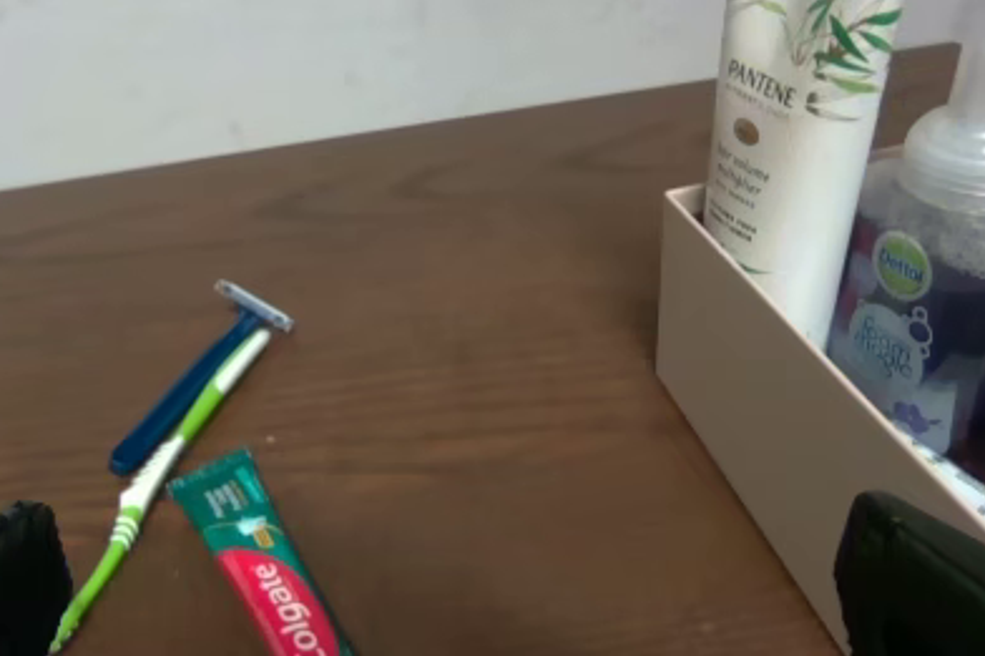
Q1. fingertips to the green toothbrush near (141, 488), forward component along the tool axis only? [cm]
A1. 17.6

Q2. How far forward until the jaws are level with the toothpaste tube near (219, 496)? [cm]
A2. 16.8

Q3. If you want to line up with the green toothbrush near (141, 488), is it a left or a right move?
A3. left

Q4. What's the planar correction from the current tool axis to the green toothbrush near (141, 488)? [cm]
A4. 11.4 left, then 15.4 down

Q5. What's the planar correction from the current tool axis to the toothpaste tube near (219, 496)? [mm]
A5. 81 left, then 150 down

